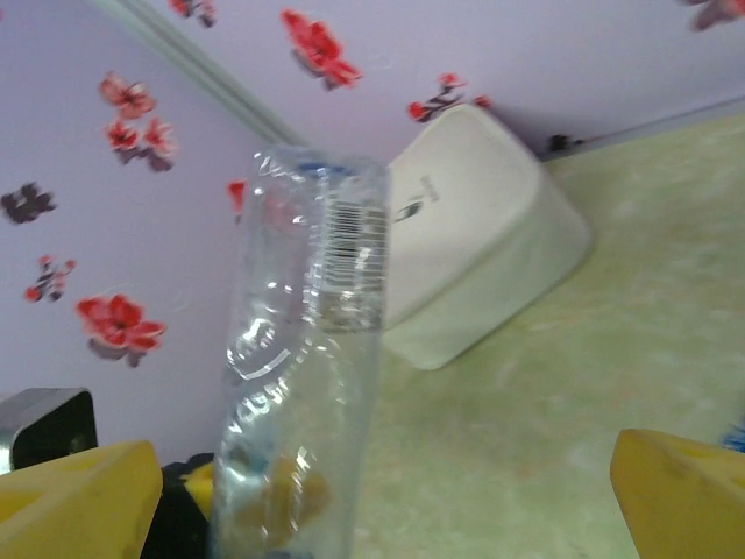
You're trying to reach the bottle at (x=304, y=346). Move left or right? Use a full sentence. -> To center on the bottle at (x=304, y=346), the arm must translate left.
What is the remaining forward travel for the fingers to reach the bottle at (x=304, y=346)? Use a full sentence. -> Only counting the approach direction, the bottle at (x=304, y=346) is forward of the fingertip plane by 57 mm.
